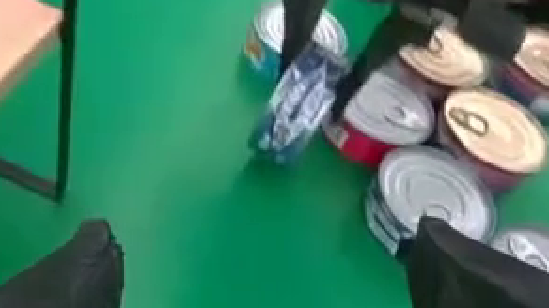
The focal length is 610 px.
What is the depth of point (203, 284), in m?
0.378
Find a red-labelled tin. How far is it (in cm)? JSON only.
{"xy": [386, 123], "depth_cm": 46.2}
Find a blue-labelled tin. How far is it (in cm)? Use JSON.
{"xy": [303, 96], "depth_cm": 38.7}
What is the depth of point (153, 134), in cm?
45.0
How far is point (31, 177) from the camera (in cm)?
39.8
